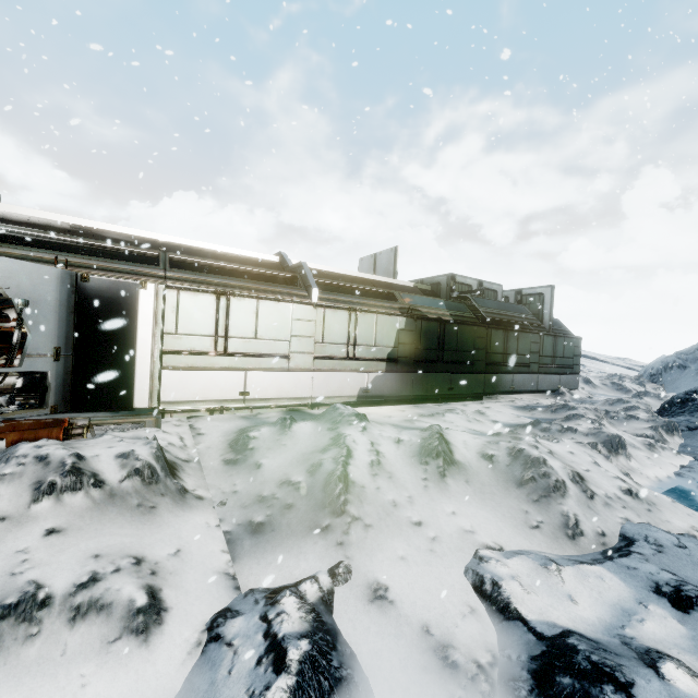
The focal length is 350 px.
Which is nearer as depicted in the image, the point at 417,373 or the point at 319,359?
the point at 319,359

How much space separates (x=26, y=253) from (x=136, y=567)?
6616 millimetres

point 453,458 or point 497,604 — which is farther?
point 453,458

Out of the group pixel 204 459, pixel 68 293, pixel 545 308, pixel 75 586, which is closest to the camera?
pixel 75 586

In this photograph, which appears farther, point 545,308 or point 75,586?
point 545,308

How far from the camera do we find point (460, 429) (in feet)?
27.9

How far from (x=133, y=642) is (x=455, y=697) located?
106 inches

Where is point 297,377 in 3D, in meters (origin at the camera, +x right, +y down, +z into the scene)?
(-1.36, 0.76, 9.20)

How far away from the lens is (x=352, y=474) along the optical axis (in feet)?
17.7

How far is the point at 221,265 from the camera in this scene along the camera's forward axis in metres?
9.68

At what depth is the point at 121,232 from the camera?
9.47 metres

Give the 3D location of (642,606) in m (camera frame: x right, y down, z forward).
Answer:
(3.15, 2.77, 3.74)

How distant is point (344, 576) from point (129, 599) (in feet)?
6.85

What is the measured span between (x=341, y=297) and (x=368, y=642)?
27.7 feet

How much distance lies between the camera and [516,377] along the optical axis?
14305mm

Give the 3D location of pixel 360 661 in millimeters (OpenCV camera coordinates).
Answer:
(101, 2759, 3082)

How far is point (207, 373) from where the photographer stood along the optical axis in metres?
8.02

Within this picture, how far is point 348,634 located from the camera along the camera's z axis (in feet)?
10.9

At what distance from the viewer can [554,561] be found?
4.46 m

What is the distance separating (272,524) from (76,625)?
2.12 m

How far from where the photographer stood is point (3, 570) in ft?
10.3

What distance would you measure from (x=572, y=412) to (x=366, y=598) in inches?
391

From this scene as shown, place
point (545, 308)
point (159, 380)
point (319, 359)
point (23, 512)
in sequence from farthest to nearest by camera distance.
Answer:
point (545, 308) > point (319, 359) > point (159, 380) > point (23, 512)
